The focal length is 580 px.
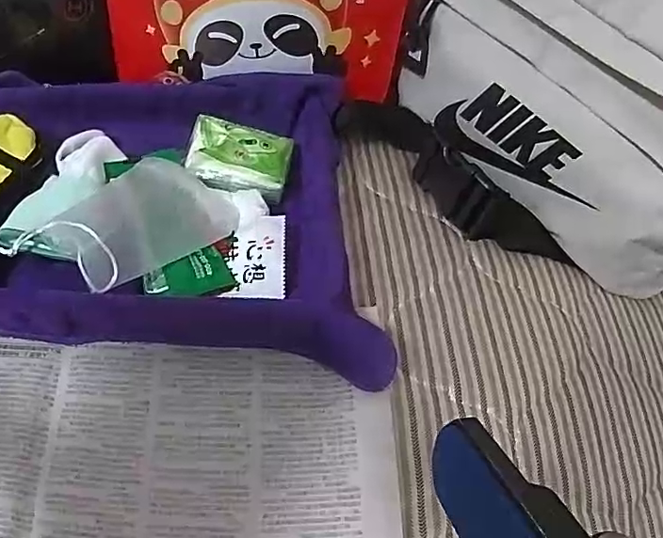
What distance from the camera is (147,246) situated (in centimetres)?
34.1

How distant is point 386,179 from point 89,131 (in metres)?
0.231

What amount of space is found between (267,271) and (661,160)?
262 millimetres

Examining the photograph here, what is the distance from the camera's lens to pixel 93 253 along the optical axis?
1.009ft

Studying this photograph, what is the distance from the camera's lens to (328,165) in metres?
0.395

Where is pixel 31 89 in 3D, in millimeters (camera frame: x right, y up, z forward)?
(-237, 147, 406)

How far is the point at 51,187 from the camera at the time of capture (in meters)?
0.344

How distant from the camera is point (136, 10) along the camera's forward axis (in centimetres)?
38.8

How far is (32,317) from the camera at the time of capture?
0.990ft

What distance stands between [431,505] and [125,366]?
19.1 centimetres

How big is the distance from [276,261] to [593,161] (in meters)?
0.220

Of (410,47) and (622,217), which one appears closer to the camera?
(622,217)

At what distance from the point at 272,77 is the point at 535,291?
0.250m

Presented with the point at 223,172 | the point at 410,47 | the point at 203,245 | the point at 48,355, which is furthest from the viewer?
the point at 410,47

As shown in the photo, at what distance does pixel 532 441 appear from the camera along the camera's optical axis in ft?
1.073

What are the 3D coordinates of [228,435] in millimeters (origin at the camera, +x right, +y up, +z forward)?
(-53, -91, 301)

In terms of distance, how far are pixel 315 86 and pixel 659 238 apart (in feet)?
0.905

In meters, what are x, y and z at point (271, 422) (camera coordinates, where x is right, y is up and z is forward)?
(-0.031, -0.085, 0.310)

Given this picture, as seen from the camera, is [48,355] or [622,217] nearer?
[48,355]

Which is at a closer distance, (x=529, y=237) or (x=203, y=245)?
(x=203, y=245)

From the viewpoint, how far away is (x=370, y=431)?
310 millimetres

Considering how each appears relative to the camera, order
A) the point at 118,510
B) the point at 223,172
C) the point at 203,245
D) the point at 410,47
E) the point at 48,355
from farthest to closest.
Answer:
the point at 410,47
the point at 223,172
the point at 203,245
the point at 48,355
the point at 118,510

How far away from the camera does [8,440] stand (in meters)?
0.274
